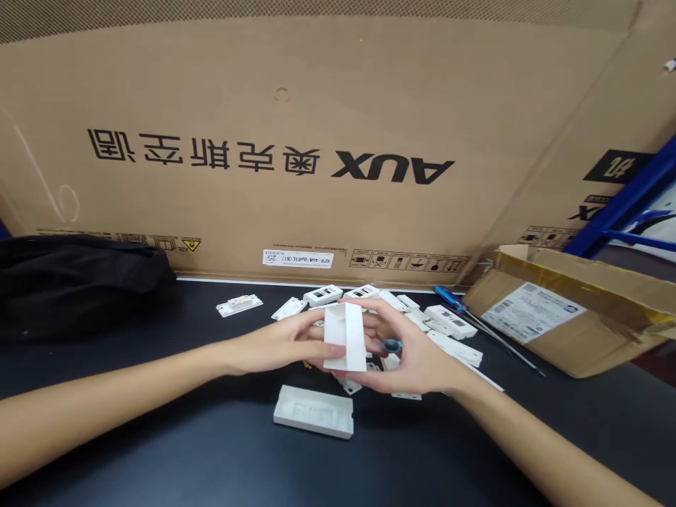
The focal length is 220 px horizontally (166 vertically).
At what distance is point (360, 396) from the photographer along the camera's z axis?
282 millimetres

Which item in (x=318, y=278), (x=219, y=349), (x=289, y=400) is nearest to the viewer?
(x=219, y=349)

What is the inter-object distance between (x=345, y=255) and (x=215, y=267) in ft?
0.892

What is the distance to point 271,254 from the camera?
0.440 m

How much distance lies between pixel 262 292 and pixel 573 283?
0.481 meters

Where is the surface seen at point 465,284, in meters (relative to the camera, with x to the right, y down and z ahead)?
(0.283, 0.096, 0.583)

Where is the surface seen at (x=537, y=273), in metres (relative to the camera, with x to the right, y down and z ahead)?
(0.300, 0.041, 0.414)

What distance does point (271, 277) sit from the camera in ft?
1.493

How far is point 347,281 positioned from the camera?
0.513 meters

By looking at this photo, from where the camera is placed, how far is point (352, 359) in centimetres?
20.4

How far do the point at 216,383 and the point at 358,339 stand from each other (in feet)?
0.704

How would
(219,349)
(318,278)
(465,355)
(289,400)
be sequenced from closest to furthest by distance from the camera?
(219,349) → (289,400) → (465,355) → (318,278)

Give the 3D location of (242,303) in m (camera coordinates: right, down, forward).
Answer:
(-0.172, 0.120, 0.374)

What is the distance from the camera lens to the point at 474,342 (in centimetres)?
45.1

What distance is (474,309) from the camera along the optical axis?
50.7 centimetres

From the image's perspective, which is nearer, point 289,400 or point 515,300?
point 289,400

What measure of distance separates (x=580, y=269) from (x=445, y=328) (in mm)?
260

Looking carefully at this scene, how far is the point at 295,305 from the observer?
16.38 inches

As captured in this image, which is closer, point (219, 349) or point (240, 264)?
point (219, 349)

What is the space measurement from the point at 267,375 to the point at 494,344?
15.12 inches

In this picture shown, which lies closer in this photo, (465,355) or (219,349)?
(219,349)

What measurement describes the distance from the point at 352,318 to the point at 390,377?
6.9 cm

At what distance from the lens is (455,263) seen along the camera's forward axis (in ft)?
1.786
